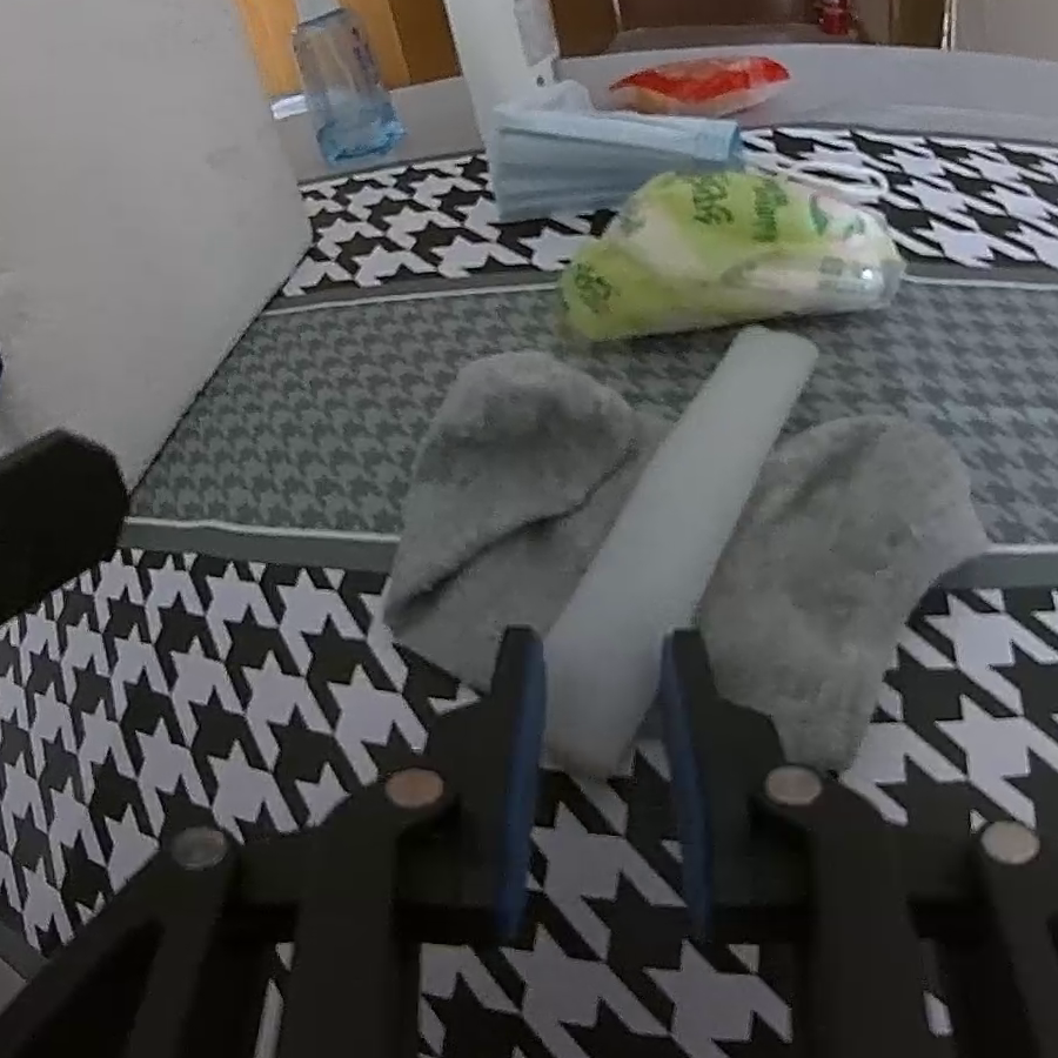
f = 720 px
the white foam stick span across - 0.02 m
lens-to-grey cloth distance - 0.14 m
